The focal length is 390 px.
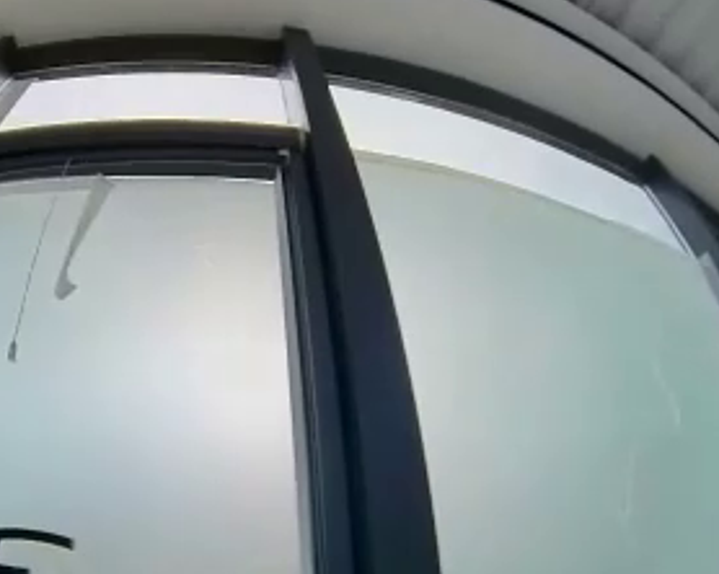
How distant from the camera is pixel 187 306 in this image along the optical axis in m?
0.557

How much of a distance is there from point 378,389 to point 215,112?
918 mm

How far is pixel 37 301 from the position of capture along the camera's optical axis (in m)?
0.476

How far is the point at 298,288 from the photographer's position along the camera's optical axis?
1.842 ft

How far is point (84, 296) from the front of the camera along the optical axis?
0.508 meters

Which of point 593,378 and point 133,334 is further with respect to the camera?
point 593,378

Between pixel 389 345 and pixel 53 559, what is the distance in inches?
18.67

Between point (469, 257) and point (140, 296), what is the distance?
2.033 ft

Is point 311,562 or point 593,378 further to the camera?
point 593,378

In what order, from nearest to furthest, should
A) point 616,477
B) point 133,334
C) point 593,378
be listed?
point 133,334 → point 616,477 → point 593,378

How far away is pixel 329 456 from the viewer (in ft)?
1.305

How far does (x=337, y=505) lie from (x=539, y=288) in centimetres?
67.2

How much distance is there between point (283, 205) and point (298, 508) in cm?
50.3

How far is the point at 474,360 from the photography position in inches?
25.72

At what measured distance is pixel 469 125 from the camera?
54.90 inches

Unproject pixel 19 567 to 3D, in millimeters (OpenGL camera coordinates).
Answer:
(-350, -275, -233)

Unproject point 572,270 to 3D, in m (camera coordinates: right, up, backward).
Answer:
(0.512, 0.060, -0.963)

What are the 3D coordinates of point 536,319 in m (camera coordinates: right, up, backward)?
(0.349, -0.050, -0.787)

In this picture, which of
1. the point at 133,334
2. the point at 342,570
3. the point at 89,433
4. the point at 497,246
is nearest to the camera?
the point at 342,570

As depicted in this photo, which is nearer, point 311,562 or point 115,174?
point 311,562

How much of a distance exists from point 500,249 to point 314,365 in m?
0.582

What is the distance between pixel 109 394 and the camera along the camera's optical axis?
42.7 cm

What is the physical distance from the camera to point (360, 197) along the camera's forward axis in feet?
2.174
